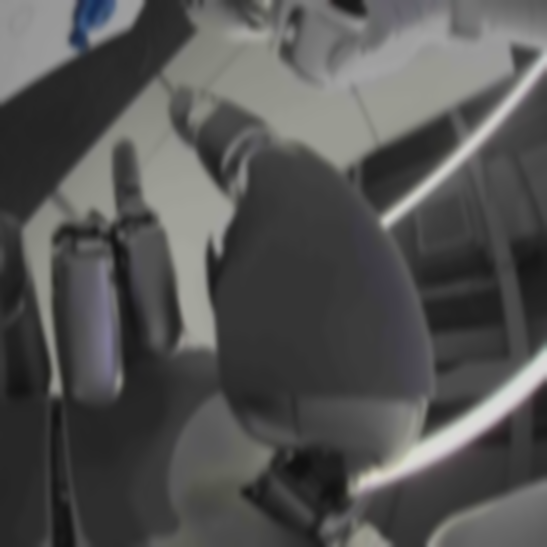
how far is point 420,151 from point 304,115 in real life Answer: 2.14m
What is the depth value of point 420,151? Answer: 2.81m
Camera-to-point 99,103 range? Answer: 0.47m
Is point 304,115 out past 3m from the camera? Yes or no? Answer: no
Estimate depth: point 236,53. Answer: 1.29m
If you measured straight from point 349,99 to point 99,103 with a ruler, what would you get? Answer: 1.34m
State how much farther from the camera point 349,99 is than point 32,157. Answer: 1.07m
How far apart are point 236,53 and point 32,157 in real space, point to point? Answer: 1.35m
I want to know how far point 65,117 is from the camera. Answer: 0.33m
